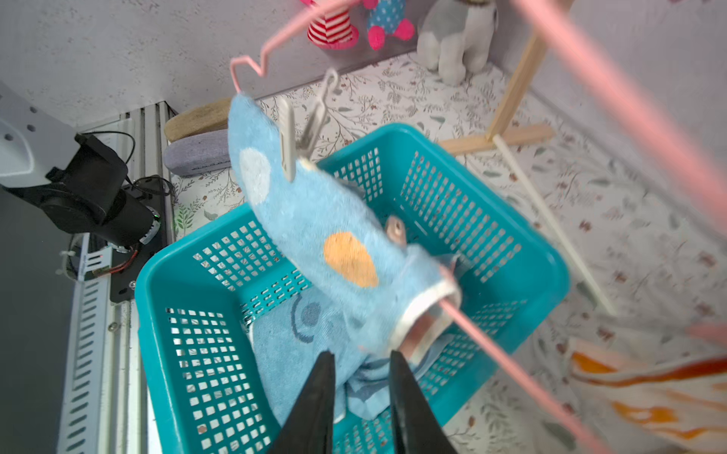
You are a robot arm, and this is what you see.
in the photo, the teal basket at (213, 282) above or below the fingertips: above
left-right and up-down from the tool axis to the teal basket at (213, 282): left by 18.0 cm; down by 11.0 cm
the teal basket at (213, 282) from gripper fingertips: 27.7 cm
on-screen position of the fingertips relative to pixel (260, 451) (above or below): above
